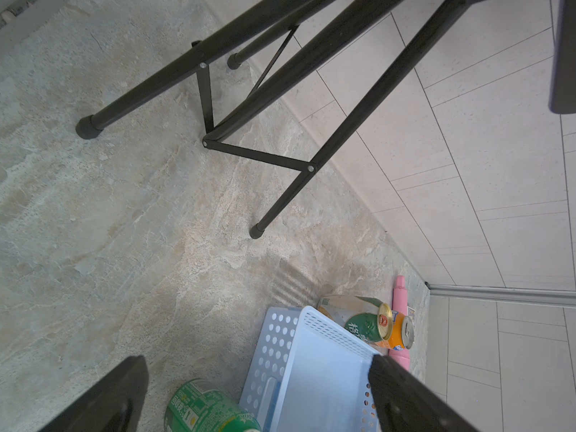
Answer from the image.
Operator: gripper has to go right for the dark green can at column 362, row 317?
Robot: Yes
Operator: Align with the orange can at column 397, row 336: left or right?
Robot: From what I can see, right.
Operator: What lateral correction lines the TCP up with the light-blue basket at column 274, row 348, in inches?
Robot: Best guess: 0.7 inches to the right.
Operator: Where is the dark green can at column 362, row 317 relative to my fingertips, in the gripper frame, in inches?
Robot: Move 6.4 inches to the right, 8.1 inches down and 8.6 inches forward.
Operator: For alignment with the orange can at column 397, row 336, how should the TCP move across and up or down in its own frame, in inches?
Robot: The in-plane displacement from the gripper axis to the orange can at column 397, row 336 amounts to 9.6 inches to the right and 10.4 inches down.
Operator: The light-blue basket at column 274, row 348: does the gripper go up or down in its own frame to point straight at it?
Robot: Go down.
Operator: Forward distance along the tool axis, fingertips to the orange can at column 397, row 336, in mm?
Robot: About 233 millimeters along the axis.
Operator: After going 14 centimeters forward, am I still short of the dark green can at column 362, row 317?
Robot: Yes
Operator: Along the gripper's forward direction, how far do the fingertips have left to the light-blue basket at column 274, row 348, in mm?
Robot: Estimated 148 millimeters.
